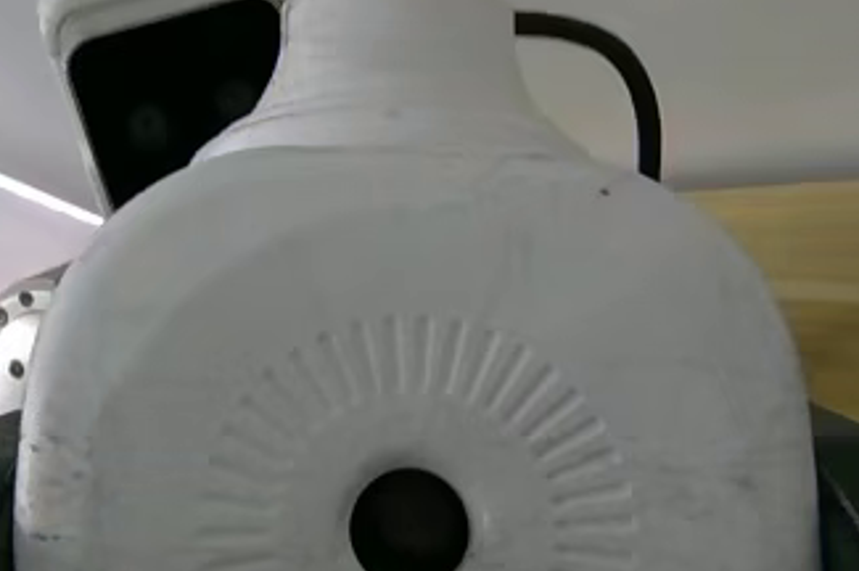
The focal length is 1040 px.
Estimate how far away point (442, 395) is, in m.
0.071
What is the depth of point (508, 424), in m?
0.071
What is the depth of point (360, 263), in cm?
7.2
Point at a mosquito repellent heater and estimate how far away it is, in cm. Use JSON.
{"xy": [410, 545], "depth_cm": 7.3}
